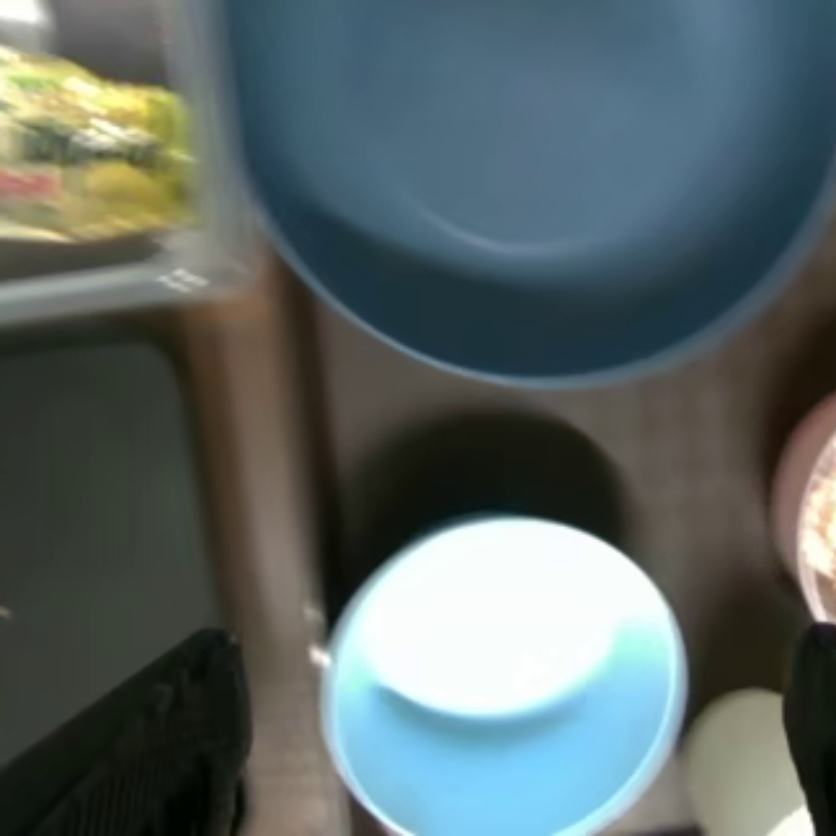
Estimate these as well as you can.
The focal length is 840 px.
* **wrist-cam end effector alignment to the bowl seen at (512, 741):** 0.001 m right, then 0.197 m down
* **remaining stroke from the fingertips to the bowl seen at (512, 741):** 0.156 m
